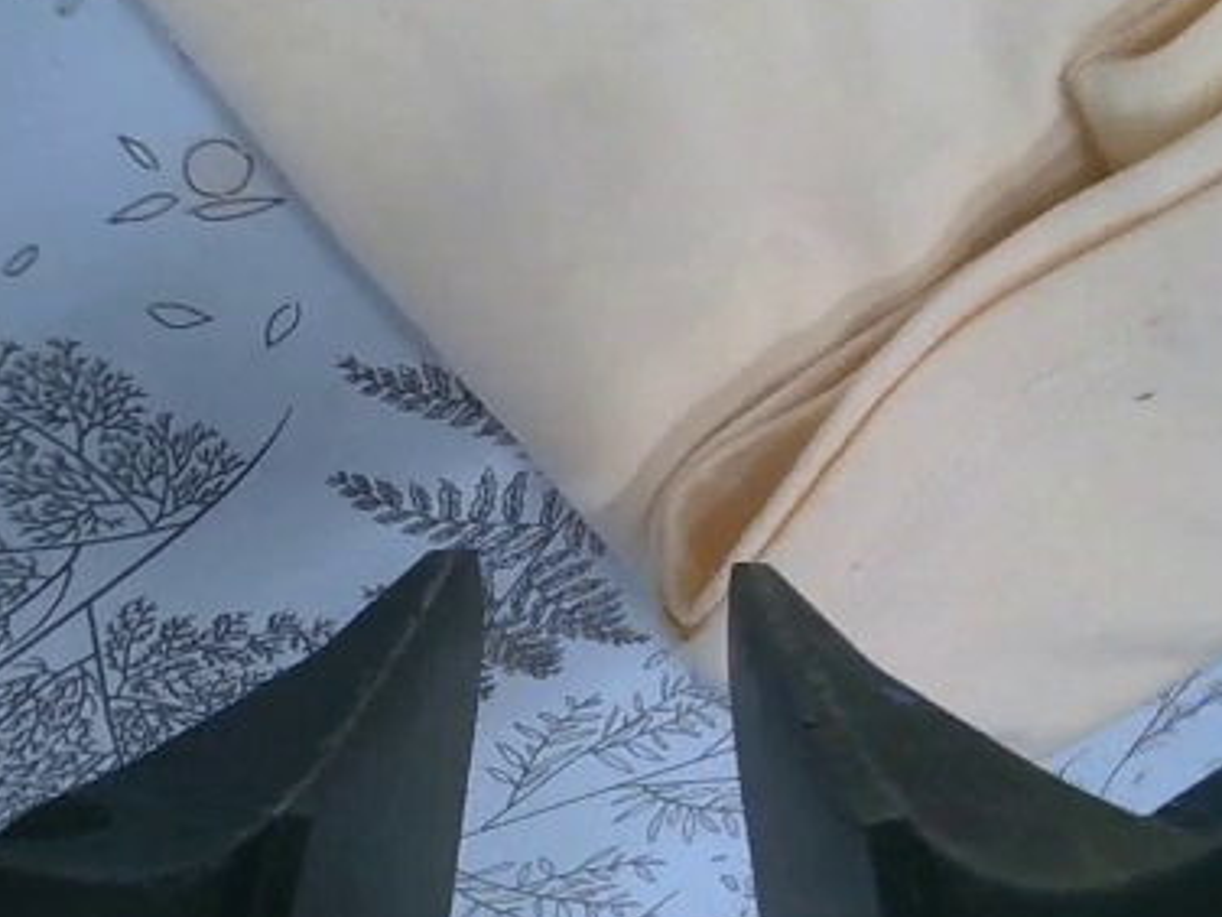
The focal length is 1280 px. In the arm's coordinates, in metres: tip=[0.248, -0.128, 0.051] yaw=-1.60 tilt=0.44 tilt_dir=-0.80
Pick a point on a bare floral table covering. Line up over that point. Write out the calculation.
Bare floral table covering: at (11, 434)
Where the gripper would land: (536, 459)
Gap right in the picture ≈ -0.064 m
Gap up in the picture ≈ 0.012 m
Picture right, in the arm's axes = (cos(yaw), sin(yaw)) = (cos(-1.60), sin(-1.60)) = (-0.029, -1.000)
Picture up, in the arm's axes = (-sin(yaw), cos(yaw)) = (1.000, -0.029)
Move = gap right · picture right + gap up · picture up = -0.064 · (-0.029, -1.000) + 0.012 · (1.000, -0.029) = (0.014, 0.064) m
New position = tip + move = (0.248, -0.128) + (0.014, 0.064) = (0.262, -0.064) m
Length of the move = √(0.014² + 0.064²) = 0.066 m
Lined up before moving (within 0.02 m)? 0.066 ≥ 0.02, so no
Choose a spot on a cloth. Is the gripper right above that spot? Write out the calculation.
Cloth: at (1031, 118)
Where the gripper would land: (536, 459)
Gap right in the picture ≈ 0.068 m
Gap up in the picture ≈ 0.041 m
Picture right, in the arm's axes = (cos(yaw), sin(yaw)) = (cos(-1.60), sin(-1.60)) = (-0.029, -1.000)
Picture up, in the arm's axes = (-sin(yaw), cos(yaw)) = (1.000, -0.029)
Move = gap right · picture right + gap up · picture up = 0.068 · (-0.029, -1.000) + 0.041 · (1.000, -0.029) = (0.039, -0.069) m
New position = tip + move = (0.248, -0.128) + (0.039, -0.069) = (0.287, -0.197) m
Length of the move = √(0.039² + (-0.069)²) = 0.079 m
Lined up (within 0.02 m)? 0.079 ≥ 0.02, so no
